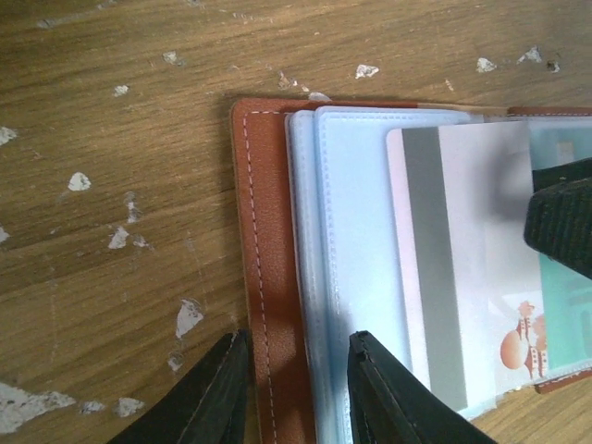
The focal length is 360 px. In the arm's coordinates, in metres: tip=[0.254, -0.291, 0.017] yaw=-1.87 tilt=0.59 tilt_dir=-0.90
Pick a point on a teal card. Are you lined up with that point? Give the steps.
Teal card: at (556, 147)
Going straight down, the gripper lands at: (295, 354)
Error right in the image ≈ 0.098 m
Error up in the image ≈ 0.062 m
Image right, in the arm's axes = (cos(yaw), sin(yaw)) = (cos(-1.87), sin(-1.87)) = (-0.295, -0.956)
Image up, in the arm's axes = (-sin(yaw), cos(yaw)) = (0.956, -0.295)
Move = error right * image right + error up * image up = 0.098 * (-0.295, -0.956) + 0.062 * (0.956, -0.295) = (0.030, -0.112) m
New position = tip + move = (0.254, -0.291) + (0.030, -0.112) = (0.284, -0.403) m
Distance to move = sqrt(0.030^2 + (-0.112)^2) = 0.116 m
Lined up (within 0.02 m)? 0.116 >= 0.02, so no
